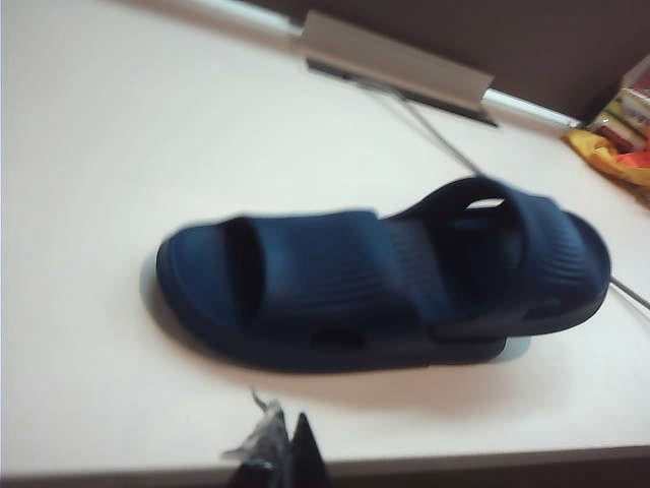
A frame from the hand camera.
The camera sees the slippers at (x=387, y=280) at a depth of 28.9 cm.
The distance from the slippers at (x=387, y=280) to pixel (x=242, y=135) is 26.8 cm.
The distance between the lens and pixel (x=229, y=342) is 27.5 cm.
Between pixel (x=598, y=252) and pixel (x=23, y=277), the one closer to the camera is pixel (x=23, y=277).
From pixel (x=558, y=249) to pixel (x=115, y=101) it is 40.7 cm.
